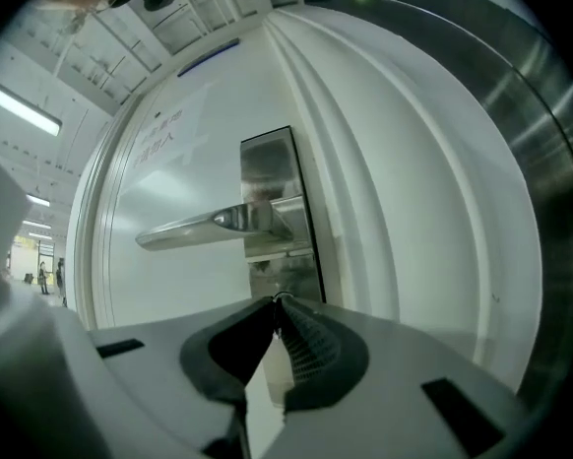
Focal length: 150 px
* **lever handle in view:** True
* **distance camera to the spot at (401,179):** 8.9cm
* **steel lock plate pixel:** (273,163)
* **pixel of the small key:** Can't see any small key
